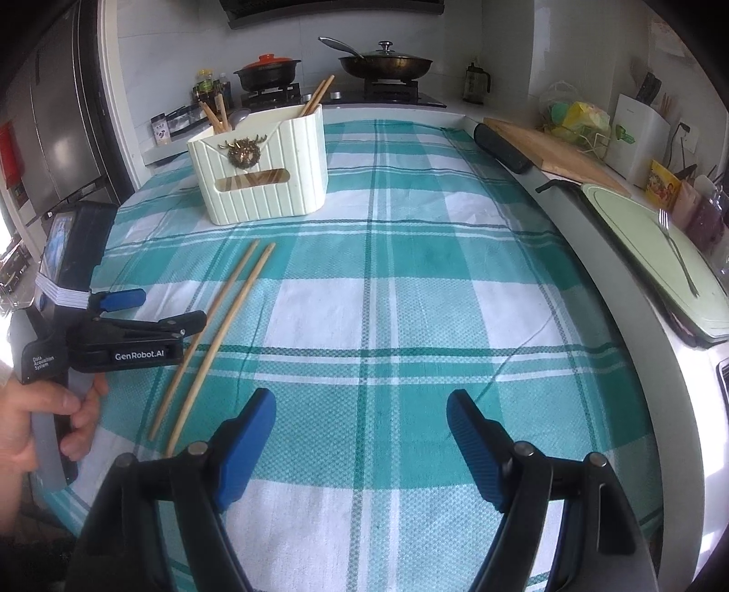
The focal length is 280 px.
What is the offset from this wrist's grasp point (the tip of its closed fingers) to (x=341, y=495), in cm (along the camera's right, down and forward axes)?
(-1.2, 6.8, 0.9)

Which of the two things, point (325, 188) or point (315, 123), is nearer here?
point (315, 123)

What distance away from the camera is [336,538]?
0.393 ft

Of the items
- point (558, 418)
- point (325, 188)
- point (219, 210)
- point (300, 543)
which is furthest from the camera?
point (325, 188)

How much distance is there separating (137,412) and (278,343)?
0.453ft

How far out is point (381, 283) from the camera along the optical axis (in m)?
0.245

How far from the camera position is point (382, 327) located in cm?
21.5

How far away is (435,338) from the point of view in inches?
8.09

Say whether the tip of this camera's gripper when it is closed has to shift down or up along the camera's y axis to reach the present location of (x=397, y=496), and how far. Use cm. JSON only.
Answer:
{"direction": "down", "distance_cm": 6.8}

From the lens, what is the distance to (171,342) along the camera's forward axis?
0.506 ft

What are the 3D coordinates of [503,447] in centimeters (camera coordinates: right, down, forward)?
(4.4, 4.1, 7.1)

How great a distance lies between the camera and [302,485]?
0.142m

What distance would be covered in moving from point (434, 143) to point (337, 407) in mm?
587

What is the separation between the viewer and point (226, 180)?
0.275 m

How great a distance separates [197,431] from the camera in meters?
0.160

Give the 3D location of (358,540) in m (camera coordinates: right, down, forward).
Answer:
(-0.001, 0.126, 0.119)

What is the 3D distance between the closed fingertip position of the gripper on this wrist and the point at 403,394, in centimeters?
6.0

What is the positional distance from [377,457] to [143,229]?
18.89 inches

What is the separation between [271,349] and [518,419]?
0.613 feet

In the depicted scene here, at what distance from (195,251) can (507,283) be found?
0.347 metres

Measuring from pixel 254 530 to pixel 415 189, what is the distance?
0.409m

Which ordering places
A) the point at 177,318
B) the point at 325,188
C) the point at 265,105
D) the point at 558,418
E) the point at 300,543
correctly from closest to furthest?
the point at 300,543, the point at 558,418, the point at 177,318, the point at 325,188, the point at 265,105

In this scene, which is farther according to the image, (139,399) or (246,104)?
(246,104)

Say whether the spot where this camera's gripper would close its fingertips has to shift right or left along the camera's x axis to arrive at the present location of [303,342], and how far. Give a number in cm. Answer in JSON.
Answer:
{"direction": "left", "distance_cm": 4.4}

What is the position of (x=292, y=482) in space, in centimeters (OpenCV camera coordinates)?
(-4.0, 10.0, 14.2)

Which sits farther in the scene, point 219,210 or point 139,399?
point 219,210

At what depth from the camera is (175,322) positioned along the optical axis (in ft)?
0.572
